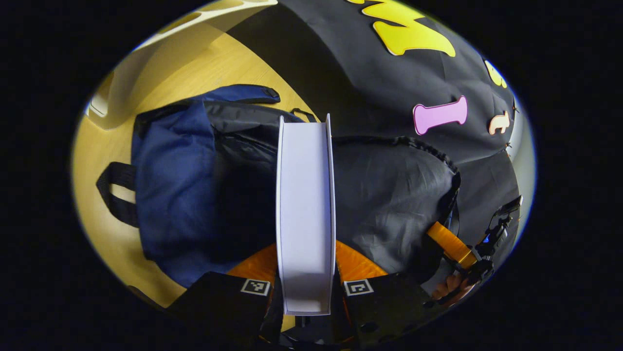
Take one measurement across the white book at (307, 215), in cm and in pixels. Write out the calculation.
Actual size ≈ 4.0 cm
Opposite edges: (275, 216), (335, 215)
Apparent size = √((335 - 275)² + (216 - 215)²) = 60 px
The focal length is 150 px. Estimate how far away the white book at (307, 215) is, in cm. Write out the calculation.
Depth = focal length · actual size / apparent size = 150 · 4.0 / 60 = 10.0 cm
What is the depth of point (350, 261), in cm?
9.7
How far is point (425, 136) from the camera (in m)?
0.492
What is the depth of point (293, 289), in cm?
8.3
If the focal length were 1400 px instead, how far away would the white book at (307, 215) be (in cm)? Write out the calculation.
Depth = focal length · actual size / apparent size = 1400 · 4.0 / 60 = 93.3 cm
